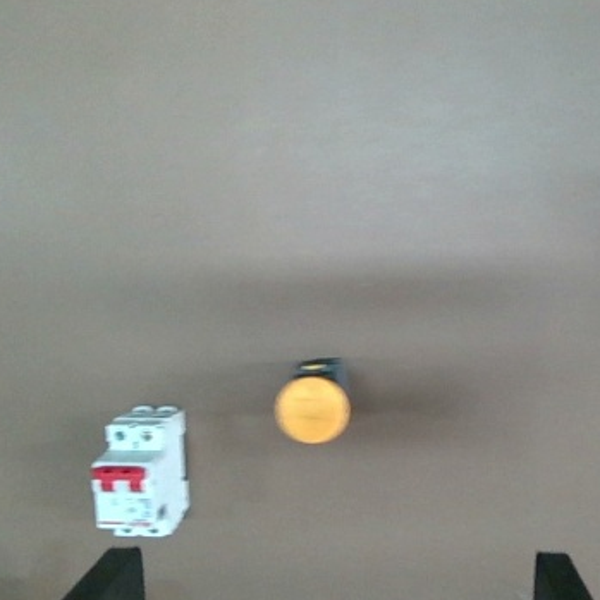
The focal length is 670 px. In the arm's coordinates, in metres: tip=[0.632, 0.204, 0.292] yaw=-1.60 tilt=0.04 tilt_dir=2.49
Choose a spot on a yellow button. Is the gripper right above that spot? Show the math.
Yellow button: at (312, 411)
Where the gripper would land: (378, 352)
Gap right in the picture ≈ -0.037 m
Gap up in the picture ≈ -0.021 m
Picture right, in the arm's axes = (cos(yaw), sin(yaw)) = (cos(-1.60), sin(-1.60)) = (-0.029, -1.000)
Picture up, in the arm's axes = (-sin(yaw), cos(yaw)) = (1.000, -0.029)
Move = gap right × picture right + gap up × picture up = -0.037 × (-0.029, -1.000) + (-0.021) × (1.000, -0.029) = (-0.020, 0.038) m
Target = tip + move = (0.632, 0.204) + (-0.020, 0.038) = (0.612, 0.242) m
Distance to move = √((-0.020)² + 0.038²) = 0.043 m
Lined up (within 0.02 m)? 0.043 ≥ 0.02, so no
